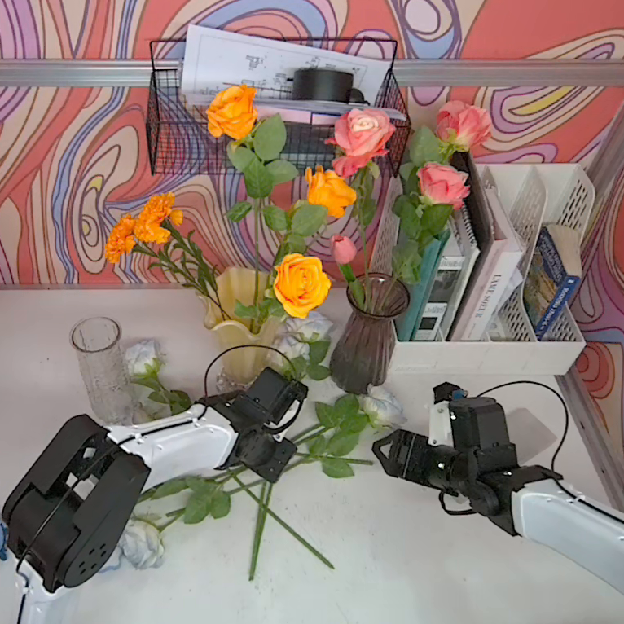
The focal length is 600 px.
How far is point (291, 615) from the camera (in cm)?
83.1
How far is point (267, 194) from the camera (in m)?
0.82
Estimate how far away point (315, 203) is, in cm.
79.7
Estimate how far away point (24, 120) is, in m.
0.99
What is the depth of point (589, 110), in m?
0.98
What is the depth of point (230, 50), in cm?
85.9
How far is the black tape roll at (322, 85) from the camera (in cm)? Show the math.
Physical span ≈ 8.9 cm
Edges: (291, 85), (354, 85)
Span in the image = 354 − 291 = 63 px
Depth = focal length × physical span ÷ span in the image = 600 × 8.9 ÷ 63 = 84.8 cm
